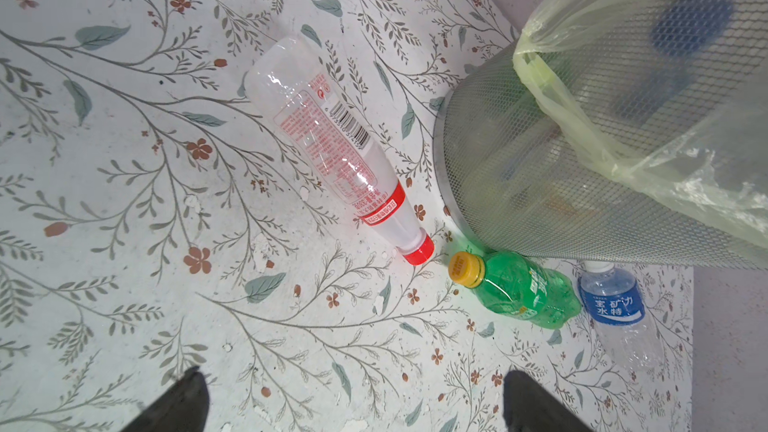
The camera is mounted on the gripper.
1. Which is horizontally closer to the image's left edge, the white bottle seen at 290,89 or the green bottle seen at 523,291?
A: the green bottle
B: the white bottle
B: the white bottle
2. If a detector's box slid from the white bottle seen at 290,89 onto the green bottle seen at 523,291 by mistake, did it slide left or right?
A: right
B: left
A: right
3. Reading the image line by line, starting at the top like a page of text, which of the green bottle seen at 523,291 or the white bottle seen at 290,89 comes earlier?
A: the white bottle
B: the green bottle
A: the white bottle
